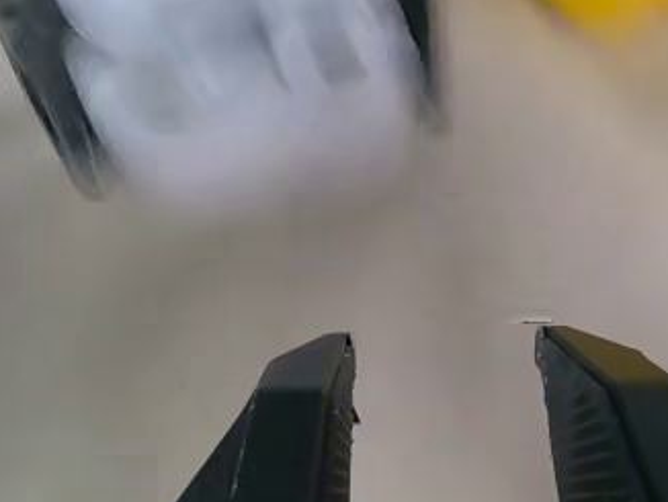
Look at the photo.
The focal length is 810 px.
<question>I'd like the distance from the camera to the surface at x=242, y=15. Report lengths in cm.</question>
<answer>Somewhere near 13.0 centimeters.</answer>
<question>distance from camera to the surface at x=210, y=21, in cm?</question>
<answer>13.0 centimeters, roughly.</answer>
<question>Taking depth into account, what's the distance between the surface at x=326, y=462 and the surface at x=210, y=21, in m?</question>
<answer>I'd say 0.083 meters.</answer>
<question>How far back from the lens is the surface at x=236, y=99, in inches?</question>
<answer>Roughly 5.2 inches.</answer>
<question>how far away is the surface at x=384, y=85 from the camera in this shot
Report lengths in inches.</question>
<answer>Somewhere near 5.2 inches.</answer>
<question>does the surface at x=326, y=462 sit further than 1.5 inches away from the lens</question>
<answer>yep</answer>
